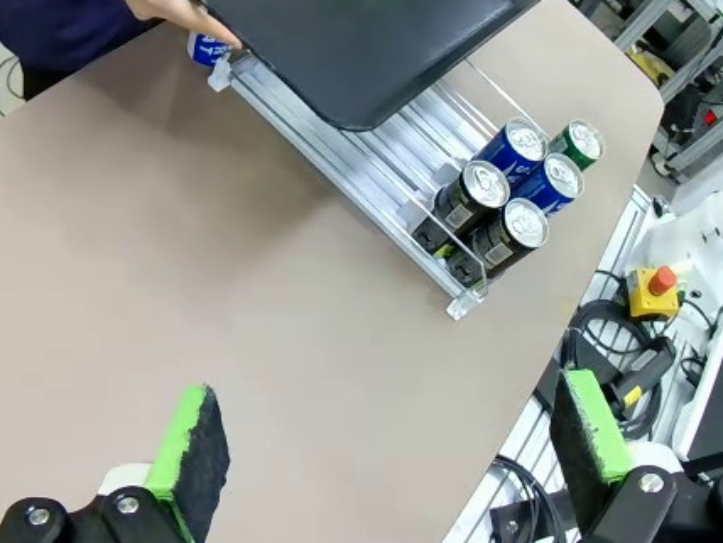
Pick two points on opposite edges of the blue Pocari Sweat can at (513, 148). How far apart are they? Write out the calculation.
Physical span ≈ 5.3 cm
Edges: (496, 133), (535, 168)
Apparent span = √((535 − 496)² + (168 − 133)²) = 52 px
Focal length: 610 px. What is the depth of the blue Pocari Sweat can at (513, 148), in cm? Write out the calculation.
Distance = focal length × physical span ÷ apparent span = 610 × 5.3 ÷ 52 = 62.2 cm
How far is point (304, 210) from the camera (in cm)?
63.2
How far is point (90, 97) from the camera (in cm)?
60.0
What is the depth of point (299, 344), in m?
0.565
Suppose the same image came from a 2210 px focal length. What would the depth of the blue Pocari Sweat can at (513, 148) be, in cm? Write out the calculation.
Distance = focal length × physical span ÷ apparent span = 2210 × 5.3 ÷ 52 = 225.2 cm
